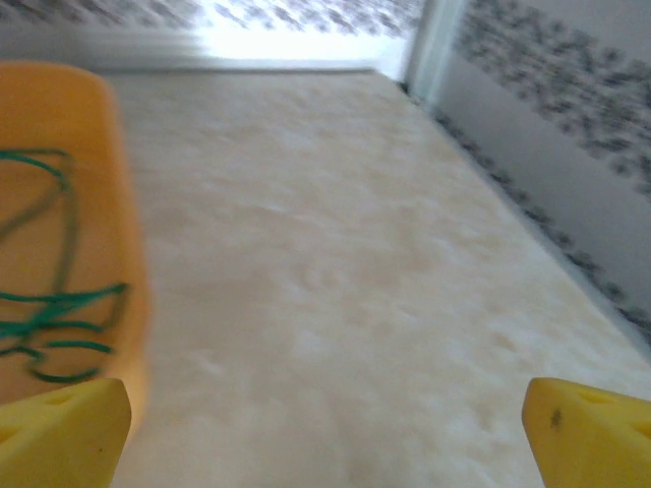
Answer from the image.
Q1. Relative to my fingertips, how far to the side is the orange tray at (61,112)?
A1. Laterally, the orange tray at (61,112) lies away from the gripper tips by 16.8 cm left.

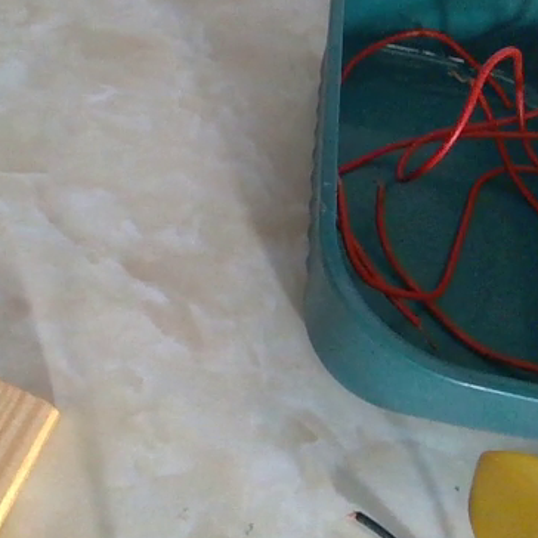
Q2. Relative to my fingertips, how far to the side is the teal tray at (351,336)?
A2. Laterally, the teal tray at (351,336) lies away from the gripper tips by 4.0 cm right.

